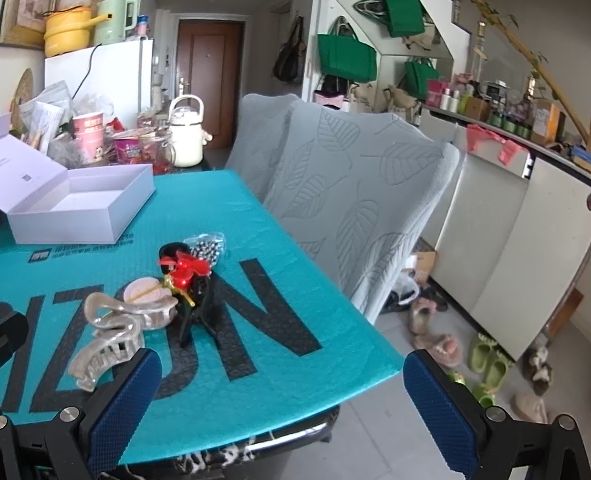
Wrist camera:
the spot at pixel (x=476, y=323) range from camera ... 136 cm
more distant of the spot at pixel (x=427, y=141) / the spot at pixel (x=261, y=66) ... The spot at pixel (x=261, y=66)
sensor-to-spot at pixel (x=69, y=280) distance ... 29 cm
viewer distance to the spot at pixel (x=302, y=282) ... 33 cm
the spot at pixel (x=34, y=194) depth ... 38 cm
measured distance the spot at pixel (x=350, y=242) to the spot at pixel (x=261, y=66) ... 338 cm
